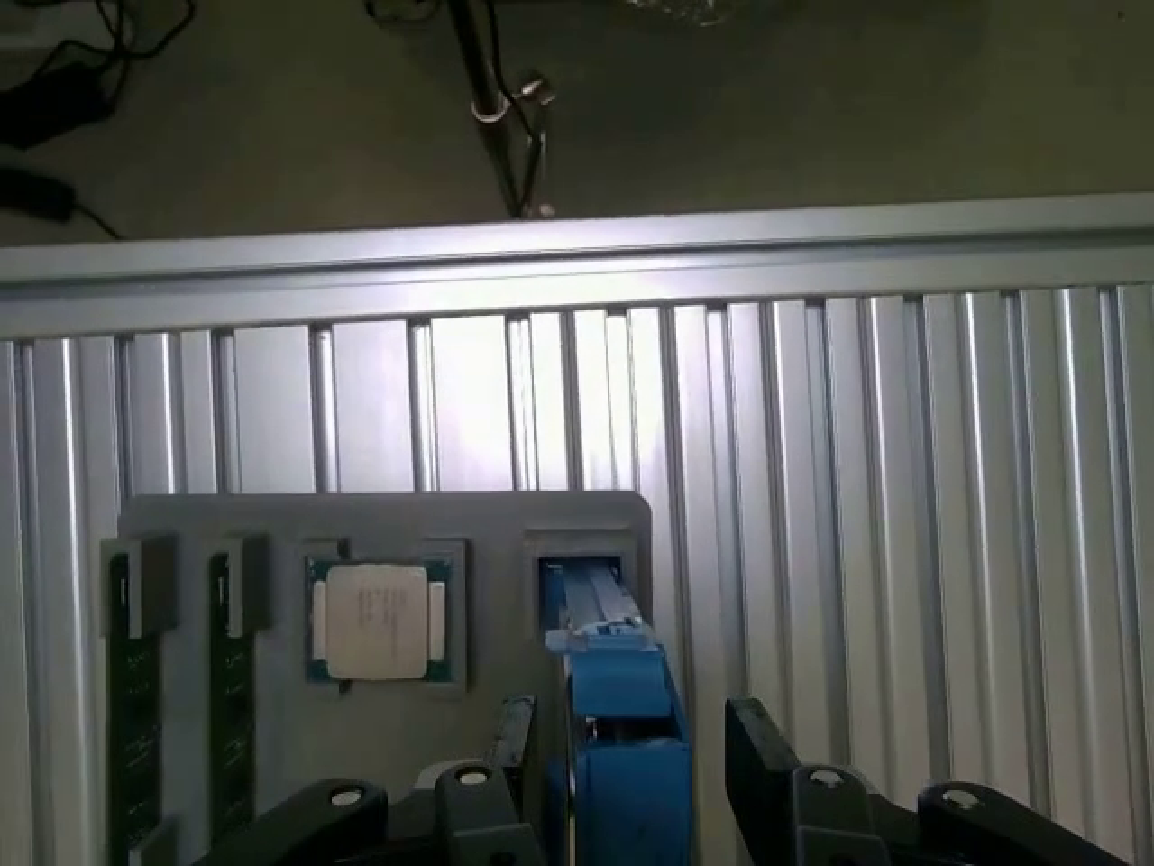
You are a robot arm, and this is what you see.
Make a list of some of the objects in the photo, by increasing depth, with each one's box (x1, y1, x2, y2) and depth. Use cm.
blue network cable connector: [541, 557, 692, 866]; 11.8 cm
green memory module: [105, 545, 162, 866]; 25.7 cm
green memory module: [209, 554, 256, 844]; 25.8 cm
gray plastic tray: [119, 493, 651, 862]; 27.1 cm
metal stand pole: [445, 0, 521, 218]; 44.7 cm
black power adapter: [0, 63, 114, 150]; 110.1 cm

